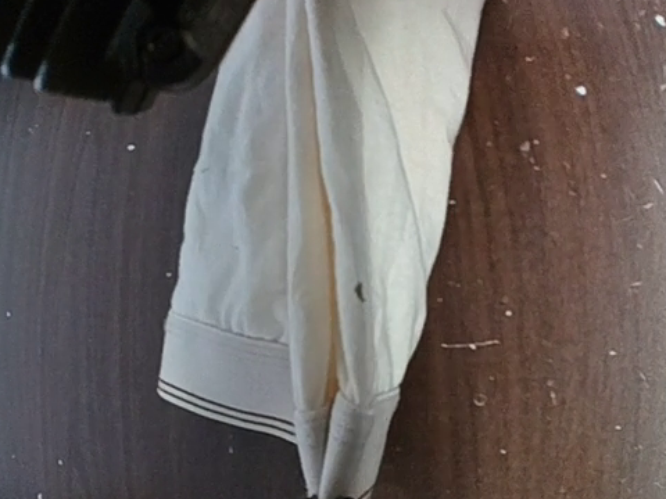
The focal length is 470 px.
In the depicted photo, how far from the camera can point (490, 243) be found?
0.459 ft

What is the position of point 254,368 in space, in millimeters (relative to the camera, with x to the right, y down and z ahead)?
(-27, 41, 157)

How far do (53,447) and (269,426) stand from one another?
186 millimetres

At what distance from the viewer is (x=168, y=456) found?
193 millimetres

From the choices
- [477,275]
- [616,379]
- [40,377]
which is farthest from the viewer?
[40,377]

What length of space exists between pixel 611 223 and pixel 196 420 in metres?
0.18

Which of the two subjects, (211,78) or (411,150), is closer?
(411,150)

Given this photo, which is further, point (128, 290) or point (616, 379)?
point (128, 290)

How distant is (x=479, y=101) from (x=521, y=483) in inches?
4.87

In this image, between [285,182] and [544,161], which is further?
[285,182]

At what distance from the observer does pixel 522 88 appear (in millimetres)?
140

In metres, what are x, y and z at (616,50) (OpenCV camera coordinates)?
(0.093, -0.067, 0.125)

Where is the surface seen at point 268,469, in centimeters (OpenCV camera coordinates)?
(-2.5, 8.6, 16.7)

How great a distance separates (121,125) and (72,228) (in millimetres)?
69

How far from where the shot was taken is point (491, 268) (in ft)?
0.46

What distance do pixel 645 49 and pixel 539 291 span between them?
8.9 centimetres

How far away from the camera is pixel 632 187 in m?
0.12

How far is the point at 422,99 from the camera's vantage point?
134 mm

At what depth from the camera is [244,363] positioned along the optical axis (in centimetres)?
15.9

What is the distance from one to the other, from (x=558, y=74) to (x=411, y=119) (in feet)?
0.18

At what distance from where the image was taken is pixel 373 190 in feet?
0.42

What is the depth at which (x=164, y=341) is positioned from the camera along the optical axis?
0.20 metres

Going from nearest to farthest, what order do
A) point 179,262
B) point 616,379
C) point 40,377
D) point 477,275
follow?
point 616,379 < point 477,275 < point 179,262 < point 40,377
